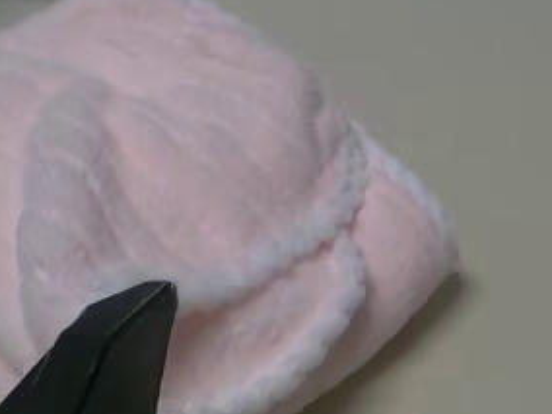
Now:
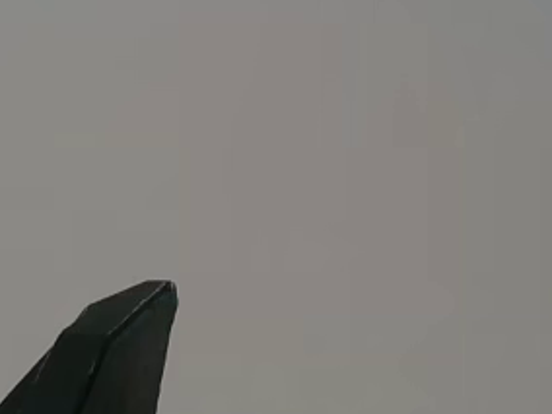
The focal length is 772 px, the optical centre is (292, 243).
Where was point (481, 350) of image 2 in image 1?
out of view
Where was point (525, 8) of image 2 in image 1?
[387, 69]
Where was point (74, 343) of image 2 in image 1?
on the gripper
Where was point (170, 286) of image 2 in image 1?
on the gripper
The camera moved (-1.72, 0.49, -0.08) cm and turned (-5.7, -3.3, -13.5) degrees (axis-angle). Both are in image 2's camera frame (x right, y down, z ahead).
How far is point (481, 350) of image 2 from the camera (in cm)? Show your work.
Match in image 1: out of view, so can't triangulate
Depth ≈ 19.9 cm
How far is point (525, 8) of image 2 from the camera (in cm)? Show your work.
Match in image 1: (387, 69)
Lens distortion: small
With the camera's turn undone = (387, 69) rotated by (5.7, 3.3, 13.5) degrees = (484, 18)
Shift in x = 484 - 525 = -41 px
Pixels from centre = 484 - 292 = 192 px
Depth = (focal length · move right - pixels from centre · move ahead) / shift = (772 · (-1.72) - 192 · (-0.08)) / (-41) = (-1327.84 - (-15.36)) / (-41) = -1312.48 / (-41) = 32.0 cm
